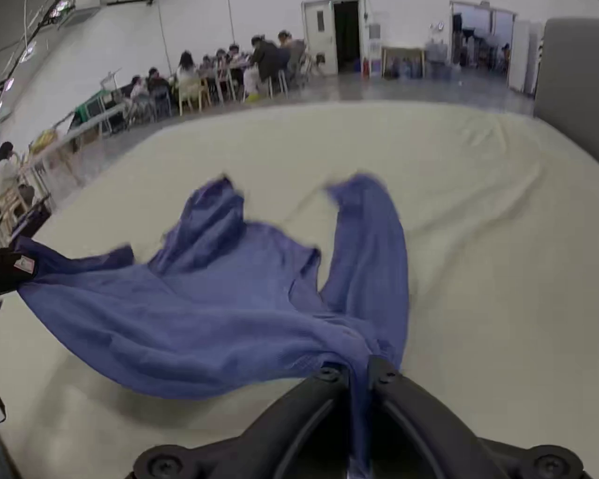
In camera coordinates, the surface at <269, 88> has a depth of 445 cm.
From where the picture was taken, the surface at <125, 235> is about 51 cm away.
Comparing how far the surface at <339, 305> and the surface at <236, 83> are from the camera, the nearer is the surface at <339, 305>.
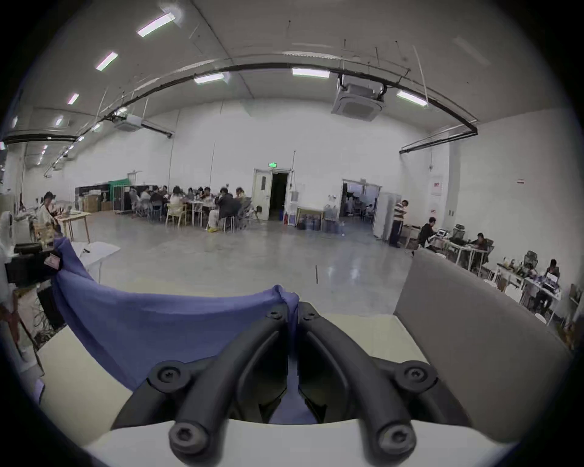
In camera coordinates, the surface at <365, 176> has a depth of 643 cm.
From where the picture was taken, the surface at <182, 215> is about 474 cm away.
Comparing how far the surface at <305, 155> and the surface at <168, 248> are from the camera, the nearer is the surface at <168, 248>.
